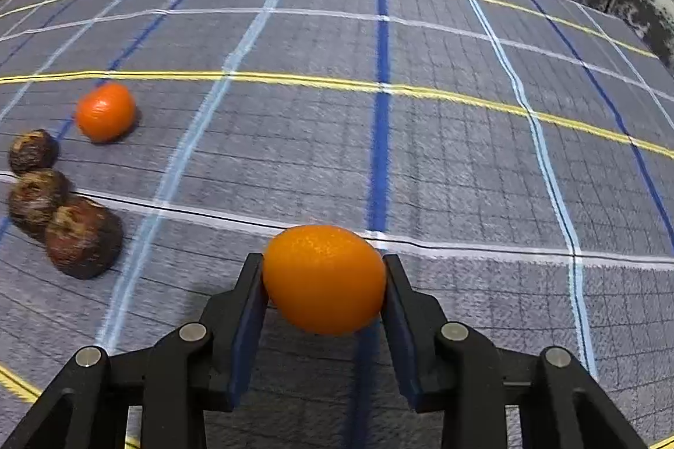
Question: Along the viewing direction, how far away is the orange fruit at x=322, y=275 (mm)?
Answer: Roughly 94 mm.

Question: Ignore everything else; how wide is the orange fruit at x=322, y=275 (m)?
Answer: Roughly 0.036 m.

